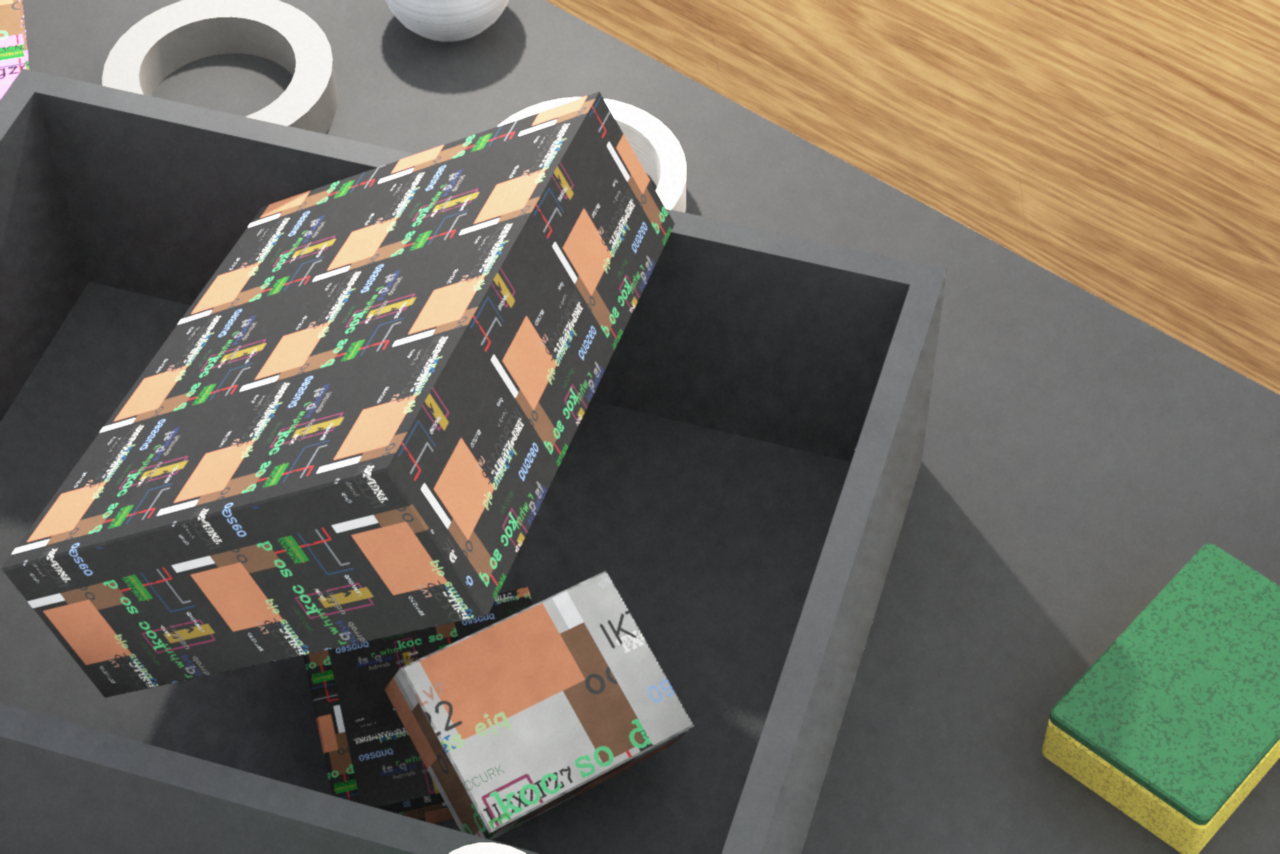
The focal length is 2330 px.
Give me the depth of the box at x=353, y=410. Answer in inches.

30.0

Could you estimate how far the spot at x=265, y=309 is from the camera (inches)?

34.3

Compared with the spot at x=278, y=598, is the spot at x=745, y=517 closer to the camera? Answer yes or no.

no

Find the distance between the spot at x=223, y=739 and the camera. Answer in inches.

35.9

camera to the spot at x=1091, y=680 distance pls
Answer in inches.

35.1

